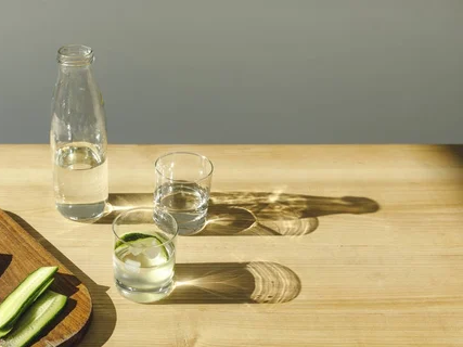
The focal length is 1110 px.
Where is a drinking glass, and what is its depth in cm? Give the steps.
Location: (144, 254)
Endpoints: (144, 207), (144, 301)
Apparent span = 301 - 207 = 94 px
True span ≈ 11.2 cm
Distance from the camera = focal length * true span / apparent span = 1110 * 11.2 / 94 = 132.3 cm
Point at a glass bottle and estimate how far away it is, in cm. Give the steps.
Location: (78, 137)
Endpoints: (74, 46), (82, 219)
Apparent span = sqrt((82 - 74)^2 + (219 - 46)^2) = 173 px
True span ≈ 22.9 cm
Distance from the camera = focal length * true span / apparent span = 1110 * 22.9 / 173 = 146.9 cm
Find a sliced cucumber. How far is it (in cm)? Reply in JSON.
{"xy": [22, 297], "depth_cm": 127.4}
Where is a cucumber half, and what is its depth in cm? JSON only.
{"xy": [33, 322], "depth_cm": 125.6}
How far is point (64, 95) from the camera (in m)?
1.430
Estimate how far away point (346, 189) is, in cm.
154.4
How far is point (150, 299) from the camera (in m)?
1.319
